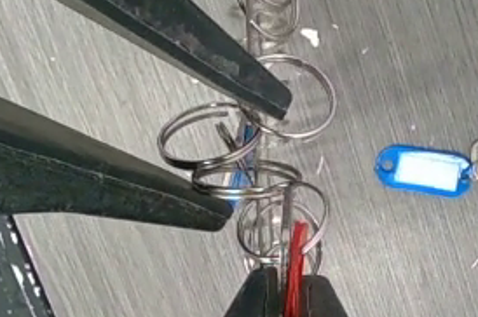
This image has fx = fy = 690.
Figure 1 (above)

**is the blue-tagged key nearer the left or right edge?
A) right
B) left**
A

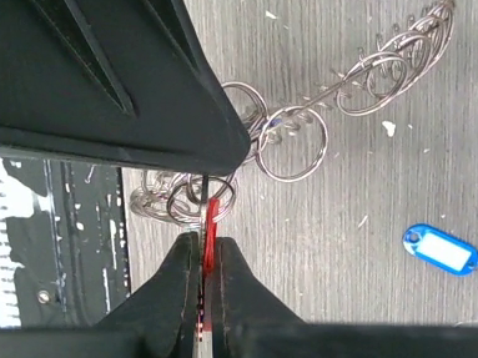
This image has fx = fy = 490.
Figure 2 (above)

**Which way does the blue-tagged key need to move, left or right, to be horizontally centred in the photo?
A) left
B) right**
A

